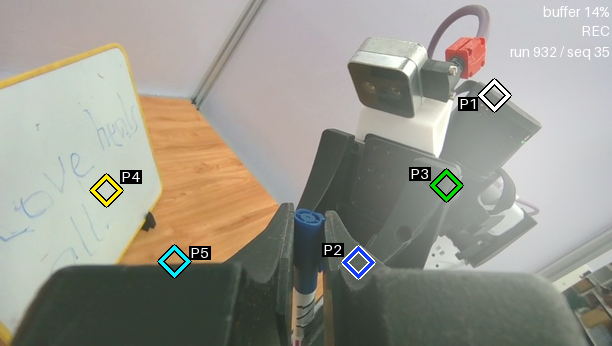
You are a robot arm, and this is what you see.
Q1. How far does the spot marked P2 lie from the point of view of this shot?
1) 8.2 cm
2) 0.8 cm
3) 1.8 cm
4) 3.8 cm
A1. 1

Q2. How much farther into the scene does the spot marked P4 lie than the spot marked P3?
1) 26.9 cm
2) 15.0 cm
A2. 1

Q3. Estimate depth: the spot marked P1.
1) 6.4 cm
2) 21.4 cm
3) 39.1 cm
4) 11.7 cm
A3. 2

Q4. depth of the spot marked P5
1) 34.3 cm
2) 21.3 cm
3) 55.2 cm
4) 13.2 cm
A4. 3

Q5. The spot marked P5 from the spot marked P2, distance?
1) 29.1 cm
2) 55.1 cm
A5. 2

